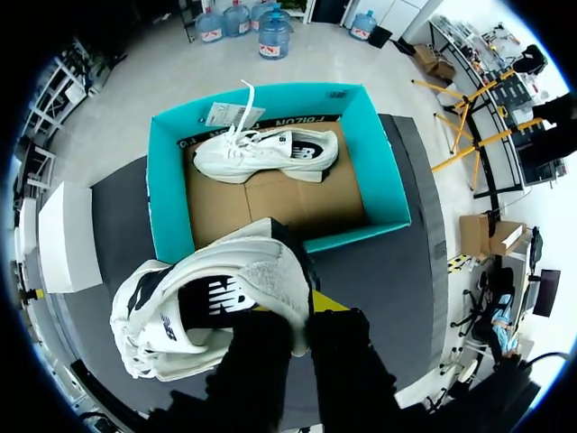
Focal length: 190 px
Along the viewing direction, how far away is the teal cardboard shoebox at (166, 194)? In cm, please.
Its depth is about 27.0 cm.
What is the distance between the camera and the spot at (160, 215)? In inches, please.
9.4 in or so.
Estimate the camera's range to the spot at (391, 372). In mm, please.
426 mm from the camera.
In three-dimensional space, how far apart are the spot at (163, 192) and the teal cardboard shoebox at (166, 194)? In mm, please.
approx 10 mm
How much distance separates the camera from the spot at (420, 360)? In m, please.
0.446 m.
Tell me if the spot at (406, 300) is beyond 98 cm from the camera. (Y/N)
N
